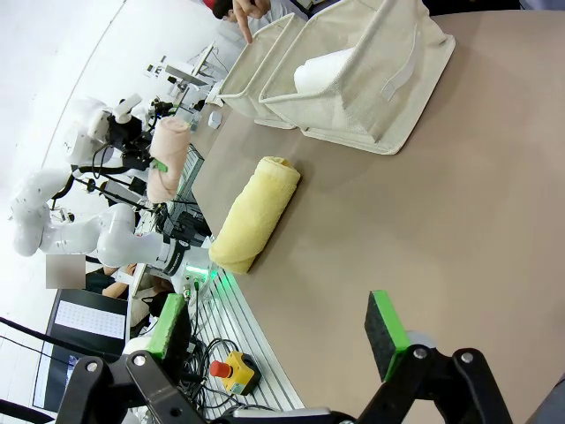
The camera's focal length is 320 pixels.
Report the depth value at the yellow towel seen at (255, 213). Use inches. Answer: around 21.3 inches
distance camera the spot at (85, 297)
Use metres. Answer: around 1.182 metres
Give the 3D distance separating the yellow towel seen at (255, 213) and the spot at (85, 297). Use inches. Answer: around 43.1 inches
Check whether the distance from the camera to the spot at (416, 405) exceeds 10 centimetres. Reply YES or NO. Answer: YES
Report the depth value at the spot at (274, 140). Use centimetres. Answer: around 73.8 centimetres
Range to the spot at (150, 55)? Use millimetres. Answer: around 3961 millimetres
